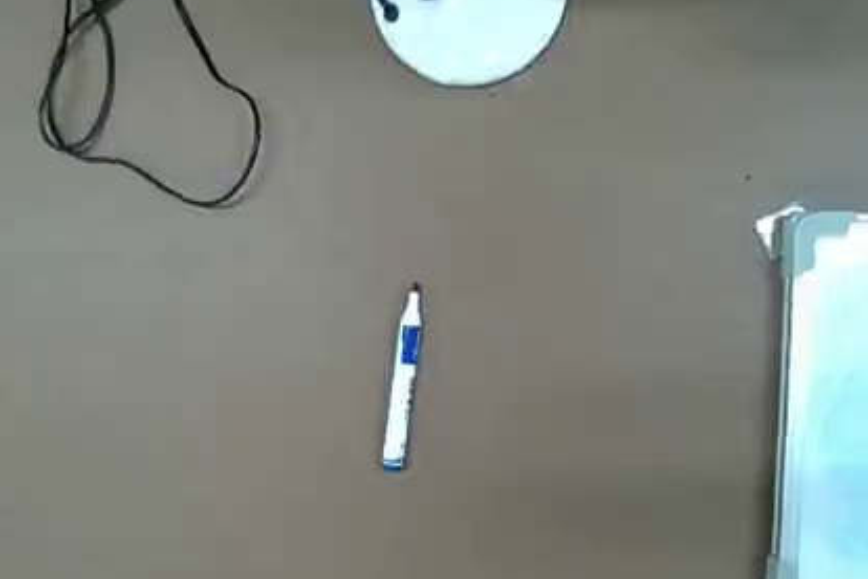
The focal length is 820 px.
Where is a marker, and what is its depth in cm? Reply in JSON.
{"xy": [409, 326], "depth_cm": 59.5}
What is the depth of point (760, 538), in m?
0.60
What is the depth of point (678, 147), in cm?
58.2
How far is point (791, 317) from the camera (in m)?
0.58
